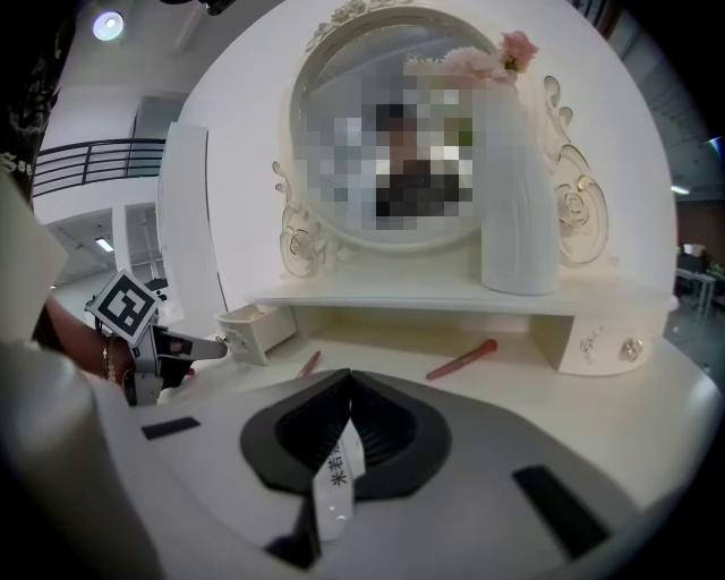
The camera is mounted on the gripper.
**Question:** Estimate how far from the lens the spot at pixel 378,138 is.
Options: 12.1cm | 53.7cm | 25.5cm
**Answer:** 25.5cm

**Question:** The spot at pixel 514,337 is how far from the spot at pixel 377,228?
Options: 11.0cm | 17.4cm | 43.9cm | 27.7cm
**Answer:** 27.7cm

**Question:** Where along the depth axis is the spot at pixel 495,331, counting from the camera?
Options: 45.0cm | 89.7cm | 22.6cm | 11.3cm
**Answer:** 22.6cm

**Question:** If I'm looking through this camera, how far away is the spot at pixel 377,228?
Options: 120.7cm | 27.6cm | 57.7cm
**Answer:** 27.6cm

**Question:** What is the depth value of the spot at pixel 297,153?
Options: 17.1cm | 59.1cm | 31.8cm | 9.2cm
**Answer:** 31.8cm

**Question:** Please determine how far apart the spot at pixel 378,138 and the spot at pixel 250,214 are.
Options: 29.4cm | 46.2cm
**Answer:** 46.2cm

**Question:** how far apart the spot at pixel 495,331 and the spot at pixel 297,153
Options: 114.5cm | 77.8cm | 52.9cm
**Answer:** 52.9cm

